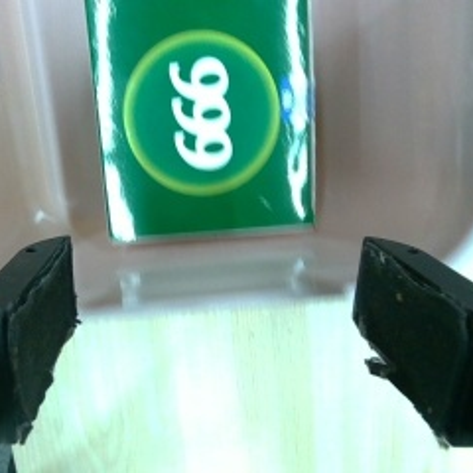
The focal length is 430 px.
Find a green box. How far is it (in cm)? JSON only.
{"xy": [202, 64], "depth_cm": 14.7}
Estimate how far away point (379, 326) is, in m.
0.089
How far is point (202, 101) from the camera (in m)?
0.149
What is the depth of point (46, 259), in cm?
8.6
